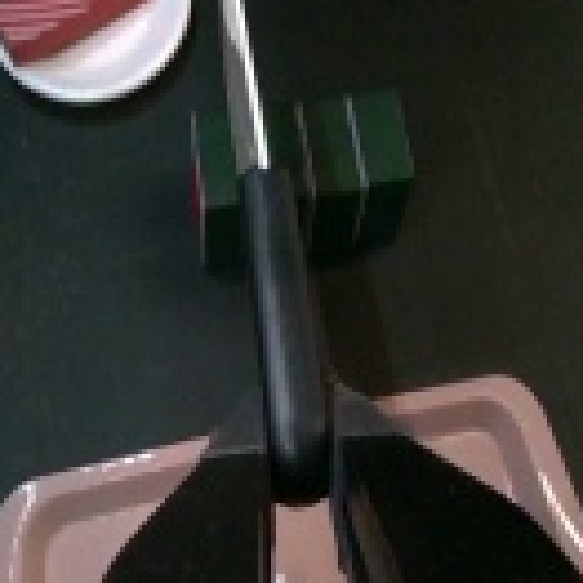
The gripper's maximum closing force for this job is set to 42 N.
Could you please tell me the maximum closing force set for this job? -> It is set to 42 N.
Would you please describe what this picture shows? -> A gripper with dark fingers is holding a black-handled utensil with a metal blade or shaft above a dark surface, with a dark green block-like object, a pinkish tray and part of a white plate holding something red nearby.
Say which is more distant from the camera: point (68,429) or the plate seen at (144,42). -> The plate seen at (144,42)
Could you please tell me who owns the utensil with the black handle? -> I'm sorry, but the photo can't tell me who owns it.
